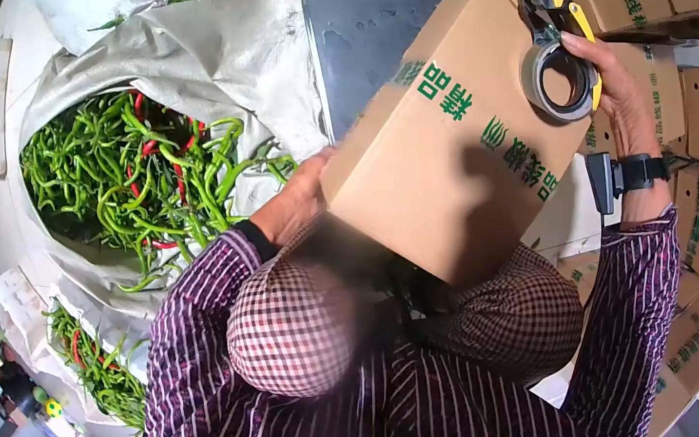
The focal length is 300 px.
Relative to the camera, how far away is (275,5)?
0.442 meters

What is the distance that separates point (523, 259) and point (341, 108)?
0.367 metres

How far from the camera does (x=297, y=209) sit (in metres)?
0.398

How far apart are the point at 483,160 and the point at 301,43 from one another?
0.395m

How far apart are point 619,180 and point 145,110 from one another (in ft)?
2.475

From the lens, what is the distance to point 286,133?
528mm

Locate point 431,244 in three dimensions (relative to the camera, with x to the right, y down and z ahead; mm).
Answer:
(98, 32, 349)

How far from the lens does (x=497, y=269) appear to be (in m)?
0.364

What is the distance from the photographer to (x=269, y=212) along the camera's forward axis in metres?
0.378

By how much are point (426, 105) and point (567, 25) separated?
220 mm

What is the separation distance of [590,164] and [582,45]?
0.433ft

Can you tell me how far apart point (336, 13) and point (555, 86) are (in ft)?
1.207

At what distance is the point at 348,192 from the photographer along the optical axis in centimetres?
32.4

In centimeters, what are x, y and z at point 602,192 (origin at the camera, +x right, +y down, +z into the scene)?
(28.4, -2.3, 24.4)

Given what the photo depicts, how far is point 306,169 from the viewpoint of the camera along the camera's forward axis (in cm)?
40.9

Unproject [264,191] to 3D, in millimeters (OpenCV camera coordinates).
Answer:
(-173, -54, 590)

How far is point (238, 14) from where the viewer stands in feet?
1.366

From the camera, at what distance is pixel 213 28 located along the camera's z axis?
1.332ft
